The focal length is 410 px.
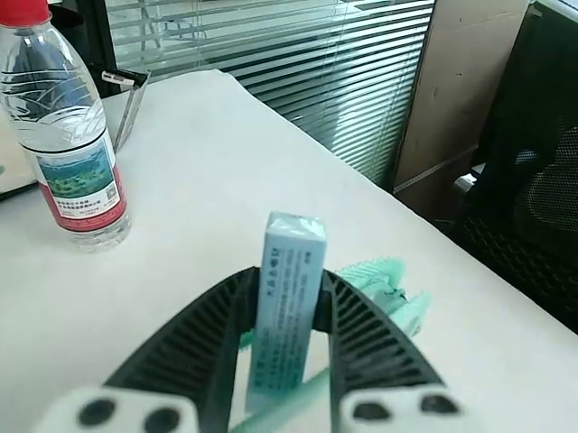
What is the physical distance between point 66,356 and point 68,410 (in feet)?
0.946

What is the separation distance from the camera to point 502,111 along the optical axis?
132.0cm

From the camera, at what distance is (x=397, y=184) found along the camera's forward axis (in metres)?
1.188

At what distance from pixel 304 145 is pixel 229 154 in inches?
3.97

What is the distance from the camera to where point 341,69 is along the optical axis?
0.876m

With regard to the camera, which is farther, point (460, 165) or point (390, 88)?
point (460, 165)

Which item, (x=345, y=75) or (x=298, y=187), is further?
(x=345, y=75)

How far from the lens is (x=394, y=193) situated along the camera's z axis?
1.202 metres

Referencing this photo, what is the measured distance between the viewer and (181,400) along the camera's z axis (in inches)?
2.96

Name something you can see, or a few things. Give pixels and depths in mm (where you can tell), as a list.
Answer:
- small pale green stationery box [284, 311]: 131 mm
- water bottle [68, 135]

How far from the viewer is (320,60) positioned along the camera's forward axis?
2.734 ft

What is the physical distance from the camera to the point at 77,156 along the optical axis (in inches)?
12.21

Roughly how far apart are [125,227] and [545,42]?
17.95 inches

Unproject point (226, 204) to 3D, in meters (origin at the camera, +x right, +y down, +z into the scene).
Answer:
(-0.080, -0.014, 0.453)

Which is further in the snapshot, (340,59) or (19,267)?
(340,59)

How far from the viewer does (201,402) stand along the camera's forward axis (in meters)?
0.079

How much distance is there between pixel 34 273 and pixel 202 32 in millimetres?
457

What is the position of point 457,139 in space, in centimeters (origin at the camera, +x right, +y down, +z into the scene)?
(49.2, -23.8, 125.8)
